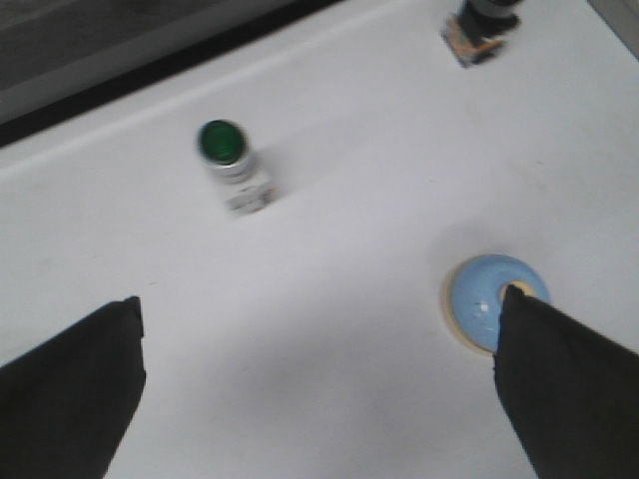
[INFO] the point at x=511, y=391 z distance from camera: 9 cm
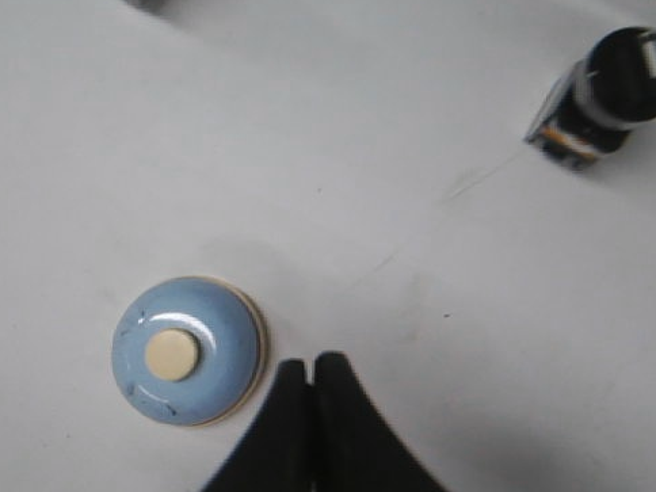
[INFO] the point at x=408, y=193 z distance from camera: 30 cm
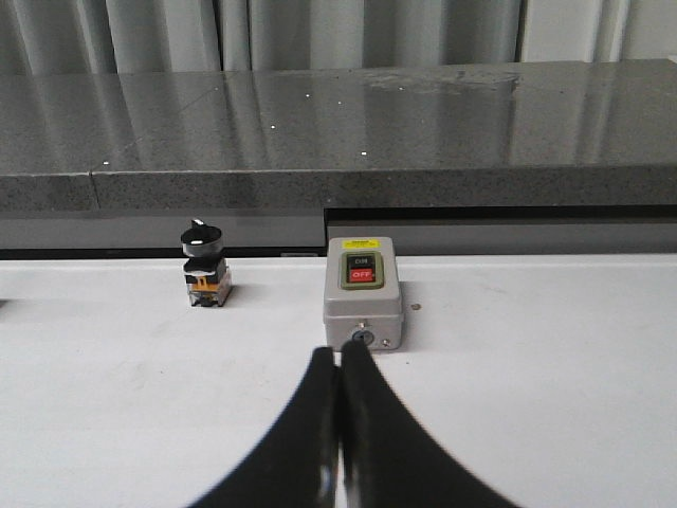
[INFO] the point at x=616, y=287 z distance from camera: 47 cm
